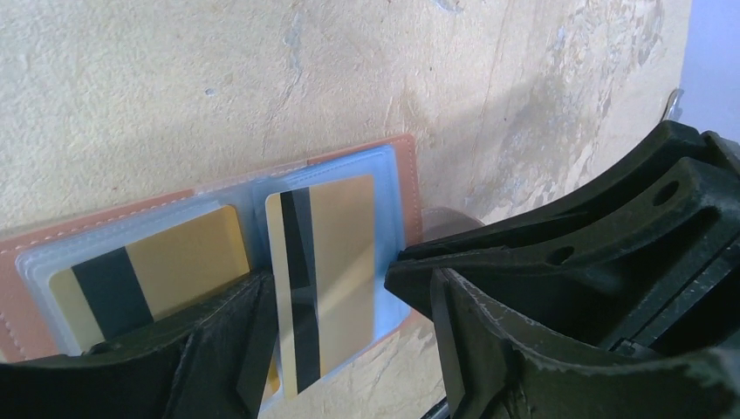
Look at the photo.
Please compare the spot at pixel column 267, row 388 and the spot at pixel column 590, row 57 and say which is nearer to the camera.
Pretty sure it's the spot at pixel column 267, row 388.
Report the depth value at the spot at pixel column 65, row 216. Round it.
The camera is 0.11 m from the spot at pixel column 65, row 216.
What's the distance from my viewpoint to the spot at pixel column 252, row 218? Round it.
Its depth is about 0.14 m.
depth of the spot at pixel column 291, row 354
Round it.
I'd say 0.15 m.
